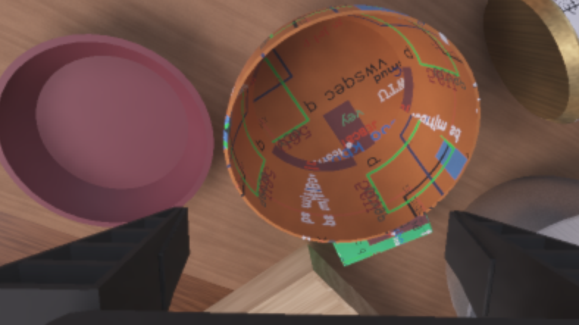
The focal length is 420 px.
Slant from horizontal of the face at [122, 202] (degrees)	54
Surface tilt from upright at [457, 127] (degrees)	6
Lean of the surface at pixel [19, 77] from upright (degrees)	34
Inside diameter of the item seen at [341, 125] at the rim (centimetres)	10.1
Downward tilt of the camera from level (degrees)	59
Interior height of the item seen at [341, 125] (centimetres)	5.0
